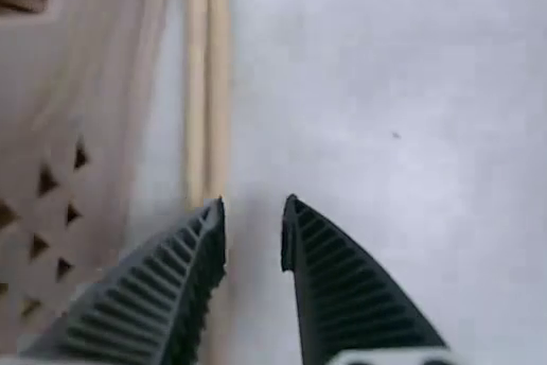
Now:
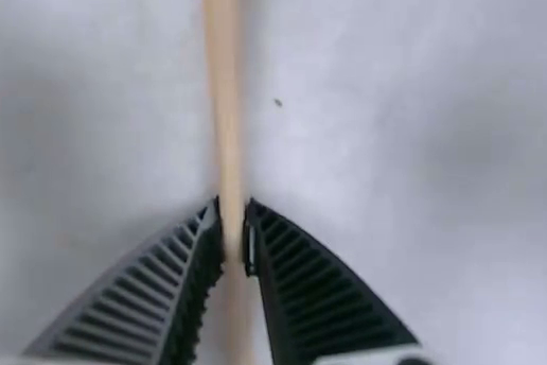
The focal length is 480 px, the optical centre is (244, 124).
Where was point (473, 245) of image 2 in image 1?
[526, 312]
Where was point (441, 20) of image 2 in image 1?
[536, 100]
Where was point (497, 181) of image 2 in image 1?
out of view
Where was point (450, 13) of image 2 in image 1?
[543, 96]
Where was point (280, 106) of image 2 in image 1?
[392, 139]
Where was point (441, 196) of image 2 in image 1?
[507, 255]
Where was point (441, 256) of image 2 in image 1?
[496, 315]
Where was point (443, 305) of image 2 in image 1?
out of view
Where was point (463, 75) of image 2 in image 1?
[546, 150]
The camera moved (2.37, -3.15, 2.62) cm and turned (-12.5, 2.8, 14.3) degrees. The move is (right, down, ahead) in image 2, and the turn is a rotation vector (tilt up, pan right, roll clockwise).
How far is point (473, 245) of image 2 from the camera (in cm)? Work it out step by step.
Match in image 1: (526, 312)
Lens distortion: small
With the camera's turn undone = (526, 312) rotated by (12.5, -2.8, -14.3) degrees = (507, 131)
Shift in y = 131 - 245 = -114 px
Pixels from centre = 131 - 124 = 7 px
Depth = (focal length * move down - pixels from centre * move ahead) / shift = (480 * (-3.15) - 7 * 2.62) / (-114) = (-1512 - 18.34) / (-114) = -1530.34 / (-114) = 13.4 cm
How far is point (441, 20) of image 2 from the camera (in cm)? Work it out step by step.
Match in image 1: (536, 100)
Lens distortion: small
With the camera's turn undone = (536, 100) rotated by (12.5, -2.8, -14.3) degrees = (491, -76)
Shift in y = -76 - 20 = -96 px
Pixels from centre = -76 - 124 = -200 px
Depth = (focal length * move down - pixels from centre * move ahead) / shift = (480 * (-3.15) - (-200) * 2.62) / (-96) = (-1512 - (-524)) / (-96) = -988 / (-96) = 10.3 cm
